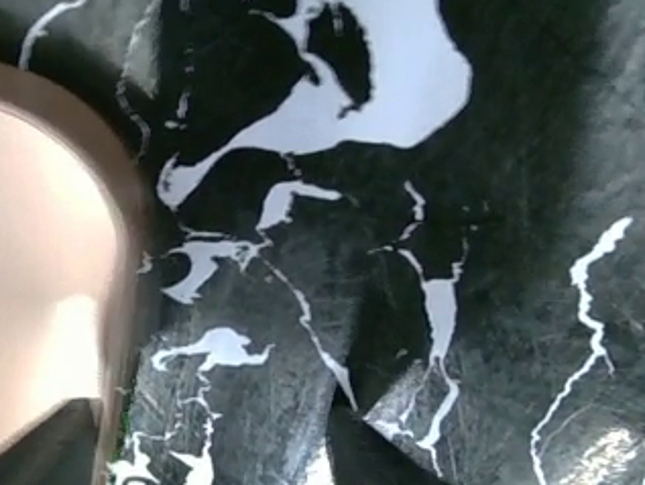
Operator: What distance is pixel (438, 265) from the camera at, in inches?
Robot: About 5.0 inches.
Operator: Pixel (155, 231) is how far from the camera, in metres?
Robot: 0.130 metres or so.
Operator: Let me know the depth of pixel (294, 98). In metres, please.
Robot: 0.114 metres.
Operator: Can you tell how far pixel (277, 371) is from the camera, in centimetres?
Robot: Looks like 14.4 centimetres.
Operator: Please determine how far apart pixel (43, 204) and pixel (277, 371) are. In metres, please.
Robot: I get 0.052 metres.
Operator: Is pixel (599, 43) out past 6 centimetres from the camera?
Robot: yes
